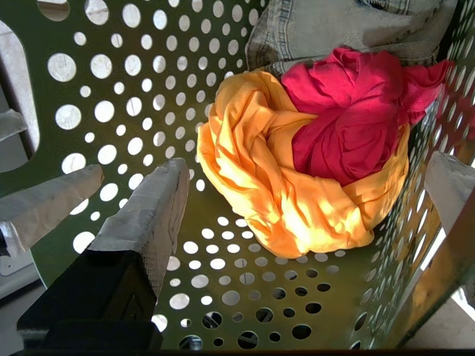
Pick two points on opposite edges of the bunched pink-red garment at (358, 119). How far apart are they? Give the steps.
Physical span ≈ 12.5 cm
Edges: (348, 184), (369, 53)
Span in the image = √((369 − 348)² + (184 − 53)²) = 133 px
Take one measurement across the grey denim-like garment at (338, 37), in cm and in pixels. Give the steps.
Physical span ≈ 21.9 cm
Edges: (250, 37), (441, 37)
Span in the image = 441 − 250 = 191 px
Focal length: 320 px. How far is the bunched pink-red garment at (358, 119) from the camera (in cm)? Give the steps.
Depth = focal length × physical span ÷ span in the image = 320 × 12.5 ÷ 133 = 30.1 cm
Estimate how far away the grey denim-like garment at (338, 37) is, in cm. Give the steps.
Depth = focal length × physical span ÷ span in the image = 320 × 21.9 ÷ 191 = 36.7 cm
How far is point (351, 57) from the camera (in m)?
0.314
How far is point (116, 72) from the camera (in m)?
0.277
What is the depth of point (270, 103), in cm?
34.5
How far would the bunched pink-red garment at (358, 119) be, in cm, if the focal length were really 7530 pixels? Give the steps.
Depth = focal length × physical span ÷ span in the image = 7530 × 12.5 ÷ 133 = 707.7 cm
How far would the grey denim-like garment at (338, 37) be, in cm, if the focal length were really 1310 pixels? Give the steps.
Depth = focal length × physical span ÷ span in the image = 1310 × 21.9 ÷ 191 = 150.2 cm
